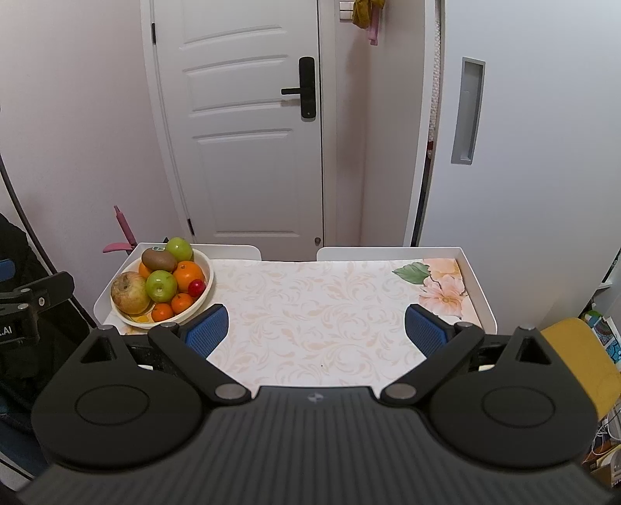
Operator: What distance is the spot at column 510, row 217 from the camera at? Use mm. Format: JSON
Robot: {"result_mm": 524}
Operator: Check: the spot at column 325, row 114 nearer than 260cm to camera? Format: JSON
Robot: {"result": true}
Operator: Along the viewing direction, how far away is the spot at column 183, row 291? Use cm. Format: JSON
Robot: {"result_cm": 43.7}
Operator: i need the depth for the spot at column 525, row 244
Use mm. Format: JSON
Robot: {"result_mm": 566}
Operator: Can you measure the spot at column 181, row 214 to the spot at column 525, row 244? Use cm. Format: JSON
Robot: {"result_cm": 154.4}
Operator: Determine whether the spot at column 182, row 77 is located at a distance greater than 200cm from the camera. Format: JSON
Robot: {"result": false}
